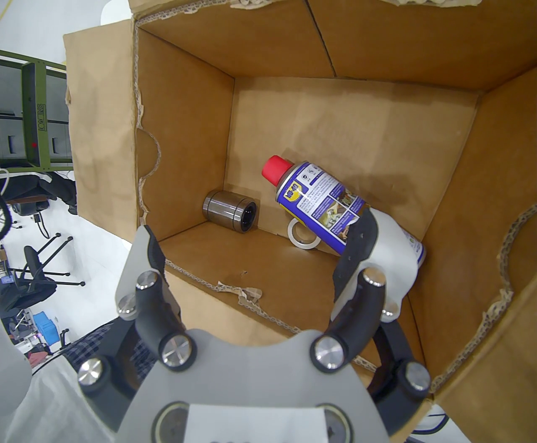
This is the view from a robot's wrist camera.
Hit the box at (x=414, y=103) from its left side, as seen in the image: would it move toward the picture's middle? no
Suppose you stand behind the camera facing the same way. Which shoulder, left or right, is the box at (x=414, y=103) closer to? right
